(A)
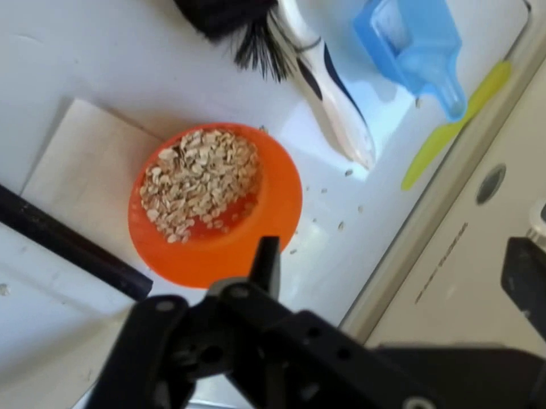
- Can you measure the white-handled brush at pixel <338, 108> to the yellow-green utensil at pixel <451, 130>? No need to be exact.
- roughly 167 mm
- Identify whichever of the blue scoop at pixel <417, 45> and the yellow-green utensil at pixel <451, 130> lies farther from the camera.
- the yellow-green utensil
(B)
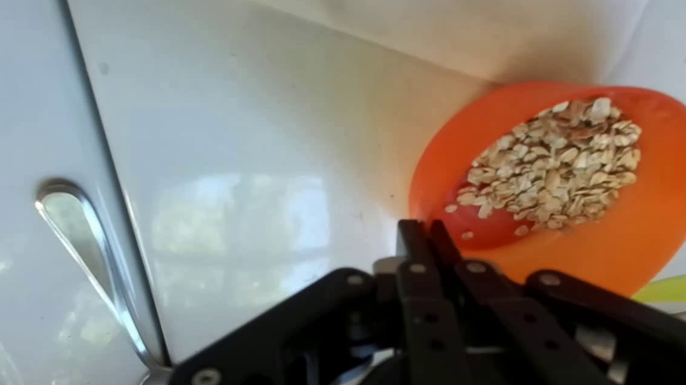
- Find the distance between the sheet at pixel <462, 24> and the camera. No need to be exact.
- roughly 182 mm
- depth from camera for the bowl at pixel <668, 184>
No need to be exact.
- roughly 191 mm
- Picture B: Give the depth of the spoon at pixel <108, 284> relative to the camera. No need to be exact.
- roughly 209 mm
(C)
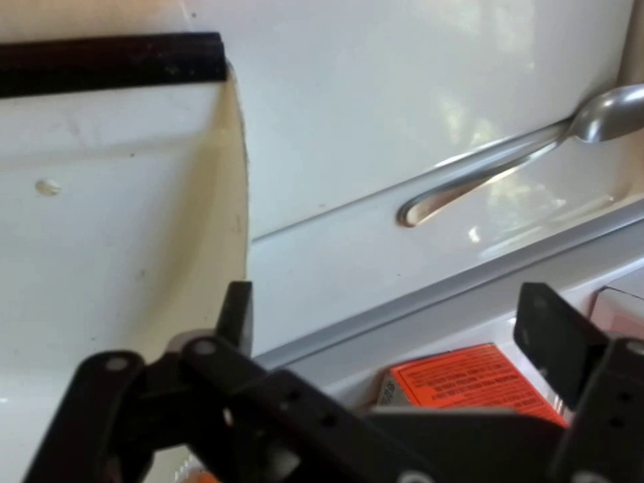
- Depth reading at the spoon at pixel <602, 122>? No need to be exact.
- roughly 296 mm
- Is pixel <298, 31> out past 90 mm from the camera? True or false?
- true
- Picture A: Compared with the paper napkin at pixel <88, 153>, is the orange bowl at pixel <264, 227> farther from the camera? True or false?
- true
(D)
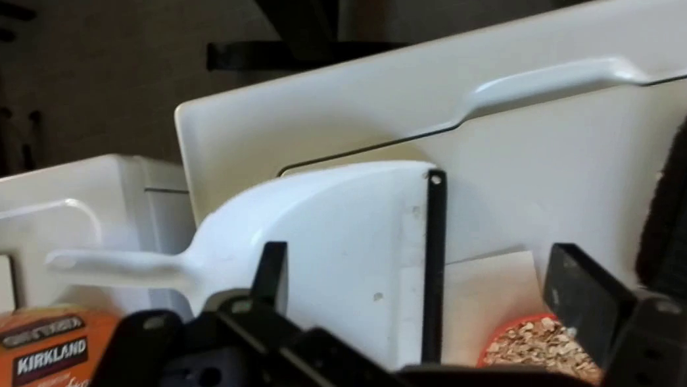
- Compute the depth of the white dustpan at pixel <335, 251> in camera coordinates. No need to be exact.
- roughly 451 mm
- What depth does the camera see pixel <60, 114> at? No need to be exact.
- roughly 1535 mm
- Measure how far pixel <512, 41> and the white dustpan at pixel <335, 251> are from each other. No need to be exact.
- roughly 246 mm
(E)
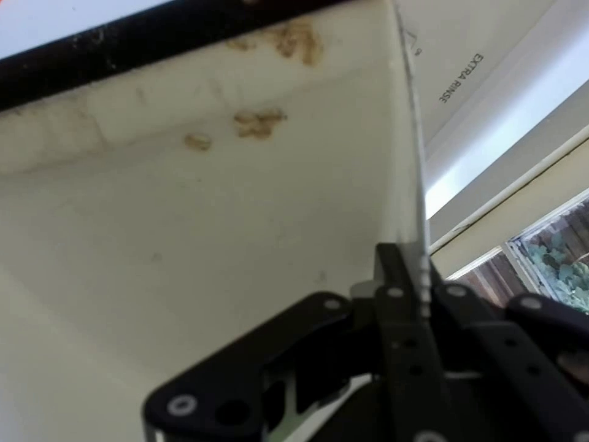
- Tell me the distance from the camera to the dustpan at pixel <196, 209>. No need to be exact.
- roughly 209 mm
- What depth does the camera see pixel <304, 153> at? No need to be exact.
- roughly 198 mm
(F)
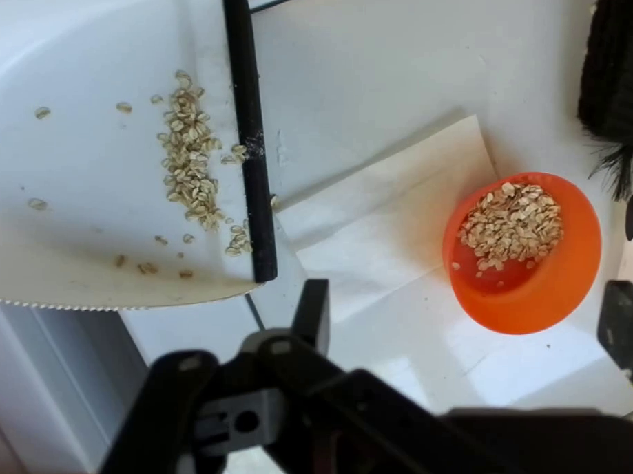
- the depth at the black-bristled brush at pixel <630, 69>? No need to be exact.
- roughly 350 mm
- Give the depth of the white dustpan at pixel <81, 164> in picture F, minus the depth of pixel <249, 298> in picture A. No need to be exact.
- 240 mm
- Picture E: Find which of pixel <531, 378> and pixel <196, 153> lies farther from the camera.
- pixel <196, 153>
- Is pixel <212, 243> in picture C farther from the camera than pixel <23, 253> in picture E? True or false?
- true
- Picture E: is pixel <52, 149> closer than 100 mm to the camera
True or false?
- false
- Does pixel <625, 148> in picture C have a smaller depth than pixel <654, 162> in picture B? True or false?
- false
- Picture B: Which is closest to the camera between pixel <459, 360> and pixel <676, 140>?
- pixel <459, 360>
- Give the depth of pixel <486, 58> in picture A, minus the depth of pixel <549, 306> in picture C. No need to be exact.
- 265 mm
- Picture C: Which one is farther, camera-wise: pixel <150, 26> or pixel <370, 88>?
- pixel <370, 88>
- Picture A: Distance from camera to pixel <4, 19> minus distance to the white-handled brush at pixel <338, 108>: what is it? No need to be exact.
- roughly -73 mm
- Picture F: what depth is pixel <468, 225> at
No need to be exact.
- roughly 392 mm
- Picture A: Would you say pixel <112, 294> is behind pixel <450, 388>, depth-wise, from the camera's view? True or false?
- true
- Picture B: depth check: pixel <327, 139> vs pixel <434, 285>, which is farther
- pixel <327, 139>
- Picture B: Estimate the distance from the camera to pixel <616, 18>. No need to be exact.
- roughly 192 mm
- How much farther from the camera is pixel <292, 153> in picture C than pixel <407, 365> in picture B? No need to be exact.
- 164 mm
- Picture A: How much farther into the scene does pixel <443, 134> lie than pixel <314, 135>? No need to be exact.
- roughly 61 mm
